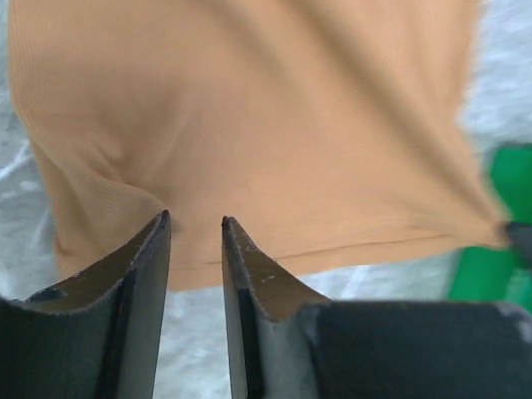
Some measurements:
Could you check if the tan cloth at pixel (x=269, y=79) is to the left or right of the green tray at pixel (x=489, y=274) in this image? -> left
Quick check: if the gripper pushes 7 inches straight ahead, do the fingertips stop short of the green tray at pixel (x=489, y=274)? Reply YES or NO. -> NO
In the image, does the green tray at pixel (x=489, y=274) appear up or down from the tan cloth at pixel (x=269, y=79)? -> down
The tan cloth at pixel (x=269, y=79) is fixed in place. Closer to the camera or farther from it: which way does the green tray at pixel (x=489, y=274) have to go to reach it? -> closer
